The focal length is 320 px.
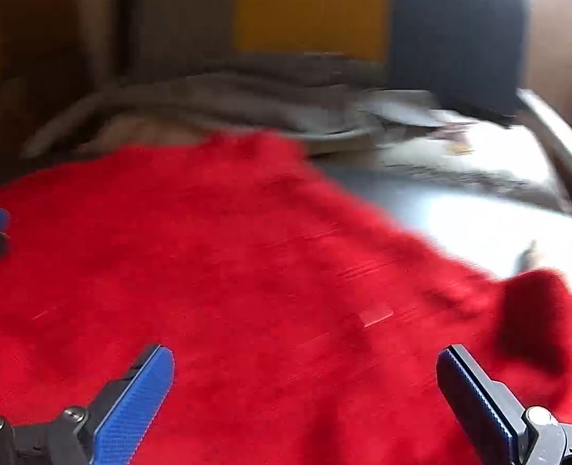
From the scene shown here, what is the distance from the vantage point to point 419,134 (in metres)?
0.54

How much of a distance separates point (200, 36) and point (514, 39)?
827mm

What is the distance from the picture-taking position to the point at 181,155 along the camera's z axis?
0.35 m

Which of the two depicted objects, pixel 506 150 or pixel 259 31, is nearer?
pixel 506 150

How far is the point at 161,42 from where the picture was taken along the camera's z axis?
798 mm

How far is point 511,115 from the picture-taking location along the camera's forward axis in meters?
0.60

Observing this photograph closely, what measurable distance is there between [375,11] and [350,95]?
0.879 ft

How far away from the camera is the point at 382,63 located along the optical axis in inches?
26.77

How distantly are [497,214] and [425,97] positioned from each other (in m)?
0.44

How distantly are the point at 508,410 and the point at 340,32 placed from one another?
2.683 feet

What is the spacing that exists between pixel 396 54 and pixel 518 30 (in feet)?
1.13

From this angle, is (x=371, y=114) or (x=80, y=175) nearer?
(x=80, y=175)

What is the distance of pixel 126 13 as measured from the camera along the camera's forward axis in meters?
0.79

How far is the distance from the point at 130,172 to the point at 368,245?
0.877 feet

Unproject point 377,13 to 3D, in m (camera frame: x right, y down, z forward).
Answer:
(0.209, -0.528, 0.627)

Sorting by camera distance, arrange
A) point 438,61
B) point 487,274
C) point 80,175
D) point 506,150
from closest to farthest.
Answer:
point 487,274, point 80,175, point 506,150, point 438,61

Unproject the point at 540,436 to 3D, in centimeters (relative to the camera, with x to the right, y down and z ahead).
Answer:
(5.8, 4.6, 4.6)

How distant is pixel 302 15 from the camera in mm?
675

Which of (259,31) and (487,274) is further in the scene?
(259,31)

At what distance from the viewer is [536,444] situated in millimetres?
44

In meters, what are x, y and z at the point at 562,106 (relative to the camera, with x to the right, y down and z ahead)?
(0.945, -0.458, 0.754)

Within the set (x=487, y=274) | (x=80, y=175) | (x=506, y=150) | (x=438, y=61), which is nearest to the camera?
(x=487, y=274)

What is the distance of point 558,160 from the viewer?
1.428 feet
